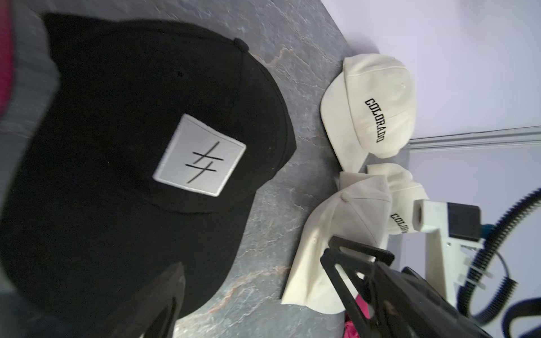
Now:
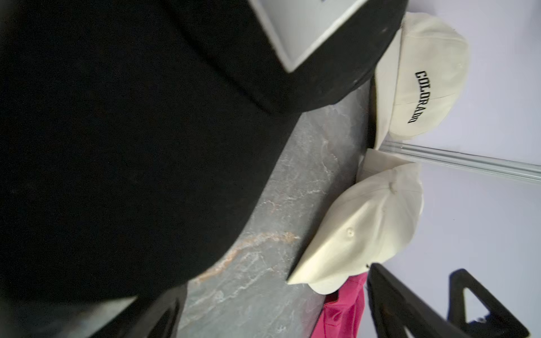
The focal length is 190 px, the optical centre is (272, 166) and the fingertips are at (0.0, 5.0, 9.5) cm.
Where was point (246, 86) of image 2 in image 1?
[196, 209]
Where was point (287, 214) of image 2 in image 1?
[271, 253]
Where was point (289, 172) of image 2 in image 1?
[262, 224]
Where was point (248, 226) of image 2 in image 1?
[236, 270]
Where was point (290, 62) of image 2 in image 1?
[214, 193]
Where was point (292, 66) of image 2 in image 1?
[217, 191]
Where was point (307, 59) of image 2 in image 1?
[223, 187]
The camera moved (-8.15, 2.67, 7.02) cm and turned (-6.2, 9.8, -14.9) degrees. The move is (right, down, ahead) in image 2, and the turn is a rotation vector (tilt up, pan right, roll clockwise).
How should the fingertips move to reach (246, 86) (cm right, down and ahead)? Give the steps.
Same point in image 1: (196, 209)
Lens distortion: small
Corrected for the turn = (196, 209) rotated by (6.2, -9.8, 14.9) degrees = (150, 164)
Parallax in x = 150 - 246 = -96 px
Pixels from centre = 150 - 272 = -122 px
Depth = (focal length * move right - pixels from centre * move ahead) / parallax = (190 * (-8.15) - (-122) * 7.02) / (-96) = (-1548.5 - (-856.44)) / (-96) = -692.06 / (-96) = 7.2 cm
Right of the camera ≈ -1.0 cm
Down from the camera ≈ -2.8 cm
From the fingertips = (right, down, depth) - fingertips = (-1.0, -2.8, 7.2) - (0.0, 5.0, 9.5) = (-1.0, -7.8, -2.3) cm
Would closing now pinch that exact spot? no
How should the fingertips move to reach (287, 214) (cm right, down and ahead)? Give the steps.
Same point in image 1: (271, 253)
Lens distortion: small
Corrected for the turn = (271, 253) rotated by (6.2, -9.8, 14.9) degrees = (220, 224)
Parallax in x = 220 - 287 = -67 px
Pixels from centre = 220 - 272 = -52 px
Depth = (focal length * move right - pixels from centre * move ahead) / parallax = (190 * (-8.15) - (-52) * 7.02) / (-67) = (-1548.5 - (-365.04)) / (-67) = -1183.46 / (-67) = 17.7 cm
Right of the camera ≈ 1.4 cm
Down from the camera ≈ 4.1 cm
From the fingertips = (right, down, depth) - fingertips = (1.4, 4.1, 17.7) - (0.0, 5.0, 9.5) = (1.4, -0.9, 8.2) cm
Would closing now pinch that exact spot? no
